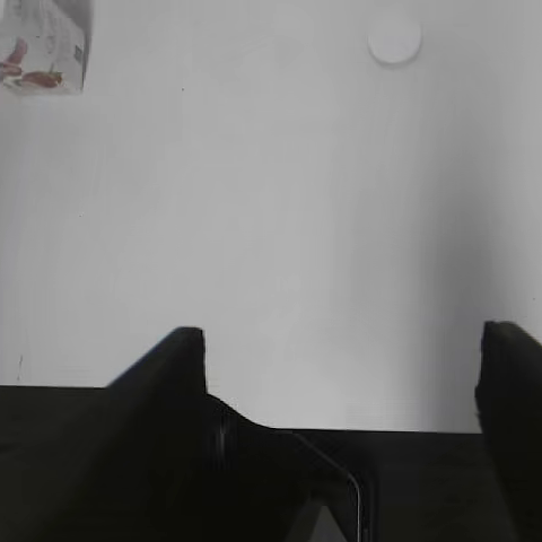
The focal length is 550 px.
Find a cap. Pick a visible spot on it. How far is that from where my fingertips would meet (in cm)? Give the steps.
Where the fingertips would meet: at (343, 366), depth ≈ 12.1 cm
Cap: at (395, 41), depth ≈ 40.4 cm
Ahead = object depth - fingertip depth = 40.4 - 12.1 = 28.3 cm
Right of the fingertips ≈ 3.5 cm
Down from the fingertips ≈ -17.7 cm
Distance = sqrt(ahead^2 + right^2 + down^2) = sqrt(28.3^2 + 3.5^2 + (-17.7)^2) = 33.6 cm
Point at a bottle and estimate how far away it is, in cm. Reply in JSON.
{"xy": [36, 46], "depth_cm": 37.1}
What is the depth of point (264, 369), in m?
0.389
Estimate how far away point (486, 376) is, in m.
0.116
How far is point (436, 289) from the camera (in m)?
0.386
